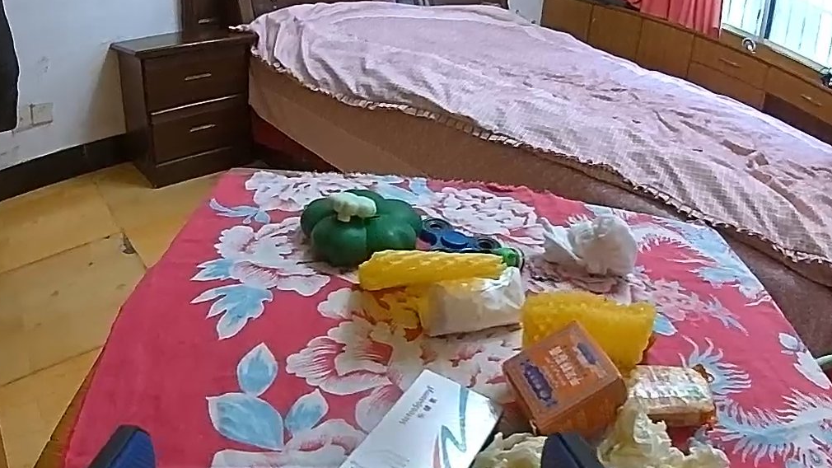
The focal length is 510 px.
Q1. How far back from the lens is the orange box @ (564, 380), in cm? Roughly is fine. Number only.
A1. 23

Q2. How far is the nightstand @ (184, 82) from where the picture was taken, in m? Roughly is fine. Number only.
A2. 1.57

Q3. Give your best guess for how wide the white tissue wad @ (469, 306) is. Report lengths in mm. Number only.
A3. 32

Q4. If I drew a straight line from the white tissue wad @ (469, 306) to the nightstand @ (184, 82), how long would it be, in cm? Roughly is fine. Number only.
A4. 159

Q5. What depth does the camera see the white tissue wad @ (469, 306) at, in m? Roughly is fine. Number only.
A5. 0.31

